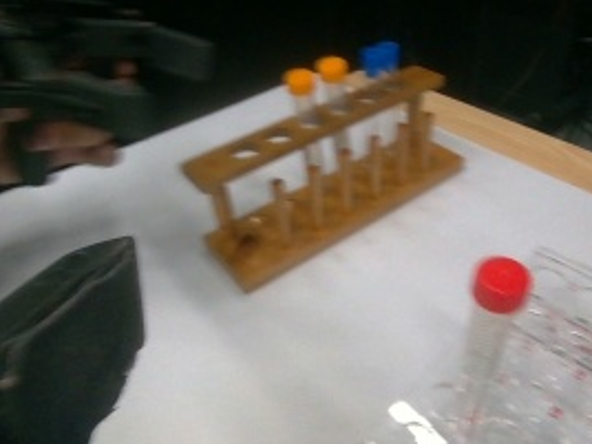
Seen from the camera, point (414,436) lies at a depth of 8 inches.
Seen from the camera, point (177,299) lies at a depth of 14 inches.
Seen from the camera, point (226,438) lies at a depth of 11 inches.
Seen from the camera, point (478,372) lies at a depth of 8 inches.
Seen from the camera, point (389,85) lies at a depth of 16 inches.
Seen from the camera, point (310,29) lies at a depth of 52 inches.
